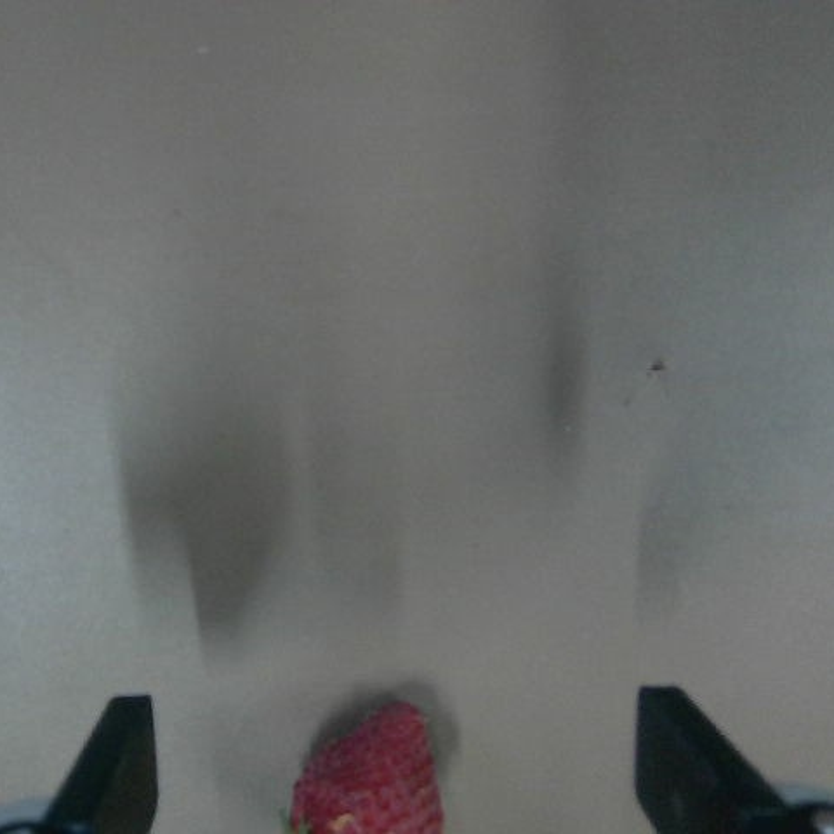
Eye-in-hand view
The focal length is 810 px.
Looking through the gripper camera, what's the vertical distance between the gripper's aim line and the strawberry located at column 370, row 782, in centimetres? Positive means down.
1.4
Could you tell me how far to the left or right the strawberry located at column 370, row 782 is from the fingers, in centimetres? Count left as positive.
0.4
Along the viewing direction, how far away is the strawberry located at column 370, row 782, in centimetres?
16.0
